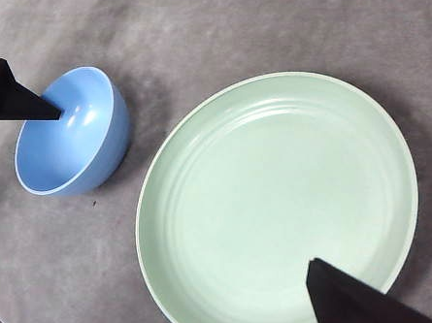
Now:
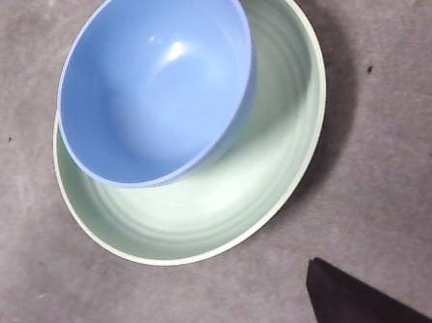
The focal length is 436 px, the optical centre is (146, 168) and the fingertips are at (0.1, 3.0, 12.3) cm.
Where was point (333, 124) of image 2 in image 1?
[424, 240]
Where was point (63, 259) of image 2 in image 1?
out of view
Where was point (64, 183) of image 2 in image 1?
[143, 255]
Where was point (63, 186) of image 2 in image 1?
[142, 258]
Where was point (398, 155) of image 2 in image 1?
out of view
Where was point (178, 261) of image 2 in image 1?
out of view
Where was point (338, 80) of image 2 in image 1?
[431, 194]
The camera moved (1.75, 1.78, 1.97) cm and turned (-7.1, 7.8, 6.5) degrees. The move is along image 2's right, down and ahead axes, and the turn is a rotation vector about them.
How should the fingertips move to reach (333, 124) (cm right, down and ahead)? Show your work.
Same point in image 1: (424, 240)
Lens distortion: small
Corrected for the turn = (424, 240) rotated by (7.1, -7.8, -6.5) degrees = (348, 156)
Shift in y = 156 − 124 = 32 px
Pixels from centre = 156 − 168 = -12 px
Depth = (focal length × move down − pixels from centre × move ahead) / shift = (436 × 1.78 − (-12) × 1.97) / 32 = (776.08 − (-23.64)) / 32 = 799.72 / 32 = 25.0 cm
Right of the camera = (x − centre x) × depth / focal length = (333 − 146) × 25.0 / 436 = 10.7 cm
Down from the camera = (y − centre y) × depth / focal length = (124 − 168) × 25.0 / 436 = -2.5 cm
Offset = (right, down, depth) − fingertips = (10.7, -2.5, 25.0) − (0.1, 3.0, 12.3) = (10.6, -5.5, 12.7) cm
If I closed now, would that point be between the fingertips? no
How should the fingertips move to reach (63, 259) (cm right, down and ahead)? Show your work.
Same point in image 1: out of view, so can't triangulate
Estimated depth ≈ 34.4 cm
Right of the camera = (x − centre x) × depth / focal length = (63 − 146) × 34.4 / 436 = -6.5 cm
Down from the camera = (y − centre y) × depth / focal length = (259 − 168) × 34.4 / 436 = 7.2 cm
Offset = (right, down, depth) − fingertips = (-6.5, 7.2, 34.4) − (0.1, 3.0, 12.3) = (-6.6, 4.2, 22.1) cm
If I closed now, would that point be between the fingertips? no
